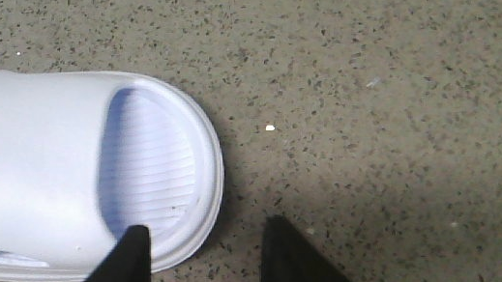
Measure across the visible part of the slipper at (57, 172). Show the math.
True size ~ 9.2 cm
Opposite edges: (53, 280), (61, 74)
Apparent size = sqrt((61 - 53)**2 + (280 - 74)**2) = 206 px
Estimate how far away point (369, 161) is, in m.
0.216
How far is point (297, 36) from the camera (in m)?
0.250
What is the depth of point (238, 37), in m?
0.256
